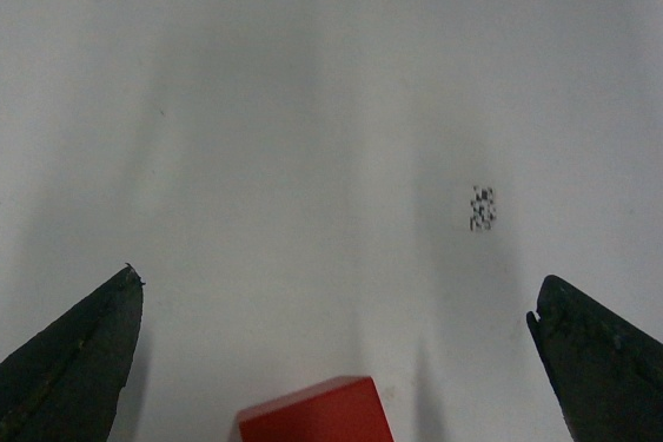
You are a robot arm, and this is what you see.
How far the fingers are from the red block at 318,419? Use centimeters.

4.4 centimeters.

